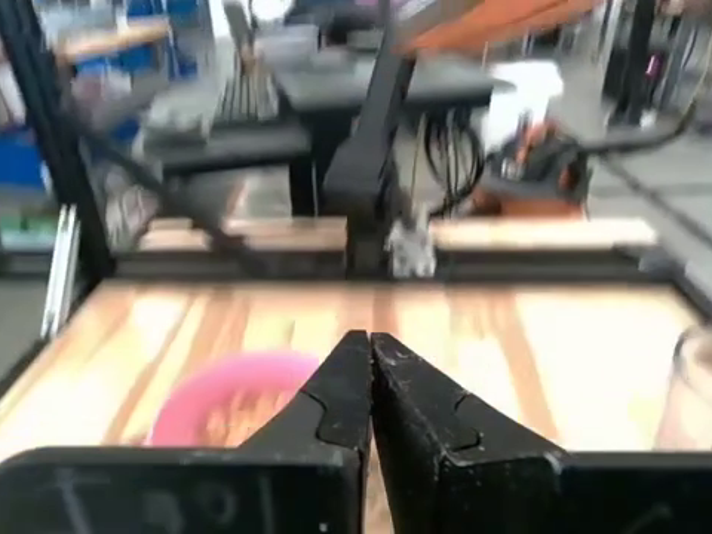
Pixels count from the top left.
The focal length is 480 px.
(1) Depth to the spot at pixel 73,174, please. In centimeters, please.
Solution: From the lens, the spot at pixel 73,174 is about 56.3 cm away.
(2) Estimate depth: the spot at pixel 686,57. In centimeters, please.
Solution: The spot at pixel 686,57 is at a depth of 413.9 cm.
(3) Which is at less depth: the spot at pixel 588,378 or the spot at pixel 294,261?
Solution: Comparing the spot at pixel 588,378 and the spot at pixel 294,261, the smaller distance from the camera belongs to the spot at pixel 588,378.
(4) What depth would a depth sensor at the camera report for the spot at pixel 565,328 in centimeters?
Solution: The spot at pixel 565,328 has a depth from the camera of 56.7 cm.
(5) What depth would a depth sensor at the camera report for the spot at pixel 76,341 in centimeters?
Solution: Looking through the camera, the spot at pixel 76,341 is about 54.4 cm away.
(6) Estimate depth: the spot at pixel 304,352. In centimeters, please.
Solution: By my estimate, the spot at pixel 304,352 is 52.8 cm from the camera.
